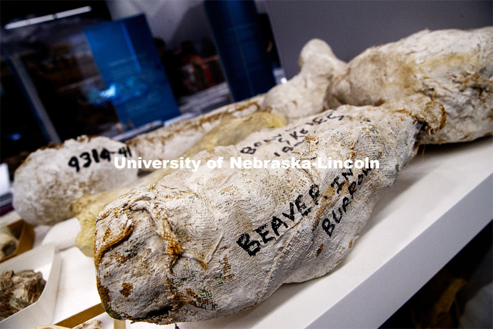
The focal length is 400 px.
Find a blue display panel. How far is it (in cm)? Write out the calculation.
Location: (132, 71)
Edge pixels: (110, 22), (154, 120)
Size in pixels = √((154 − 110)² + (120 − 22)²) = 107 px
Actual size ≈ 55.0 cm
Distance = focal length × actual size ÷ size in pixels = 400 × 55.0 ÷ 107 = 205.6 cm
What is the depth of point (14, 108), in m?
2.33
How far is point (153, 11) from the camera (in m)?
1.73
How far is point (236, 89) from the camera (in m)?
2.13
